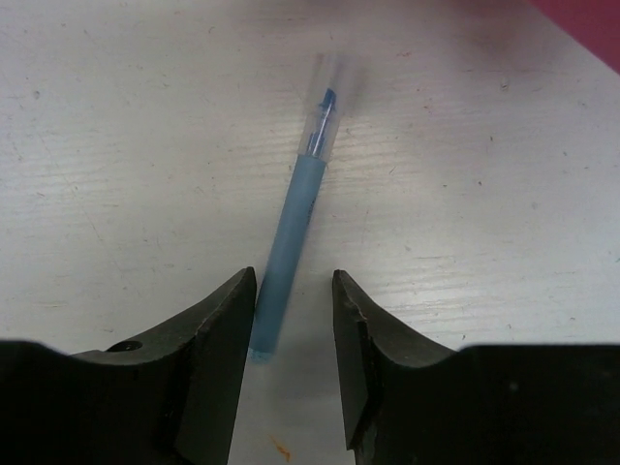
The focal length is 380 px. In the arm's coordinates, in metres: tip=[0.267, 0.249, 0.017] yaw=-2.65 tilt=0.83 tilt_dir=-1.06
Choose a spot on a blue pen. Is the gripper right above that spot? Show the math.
Blue pen: pixel (292, 228)
Spot straight below the gripper: (294, 280)
Gap right in the picture: about 0.000 m
Gap up in the picture: about 0.021 m
Picture right, in the arm's axes = (cos(yaw), sin(yaw)) = (cos(-2.65), sin(-2.65)) = (-0.882, -0.472)
Picture up, in the arm's axes = (-sin(yaw), cos(yaw)) = (0.472, -0.882)
Move = gap right * picture right + gap up * picture up = 0.000 * (-0.882, -0.472) + 0.021 * (0.472, -0.882) = (0.010, -0.019) m
Target = tip + move = (0.267, 0.249) + (0.010, -0.019) = (0.277, 0.230) m
Distance to move = sqrt(0.010^2 + (-0.019)^2) = 0.021 m
Lined up (within 0.02 m)? 0.021 >= 0.02, so no
